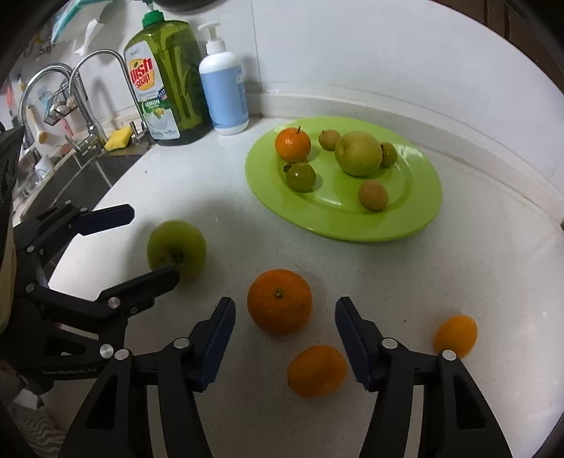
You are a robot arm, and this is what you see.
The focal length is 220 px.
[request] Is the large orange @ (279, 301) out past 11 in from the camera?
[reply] Nope
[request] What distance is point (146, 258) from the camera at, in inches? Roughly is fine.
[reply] Approximately 7 in
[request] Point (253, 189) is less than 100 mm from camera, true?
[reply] Nope
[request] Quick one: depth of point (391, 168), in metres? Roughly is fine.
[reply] Approximately 0.23 m
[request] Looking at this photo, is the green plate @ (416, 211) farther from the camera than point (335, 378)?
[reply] Yep
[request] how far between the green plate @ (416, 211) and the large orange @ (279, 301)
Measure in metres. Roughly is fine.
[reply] Approximately 0.15 m
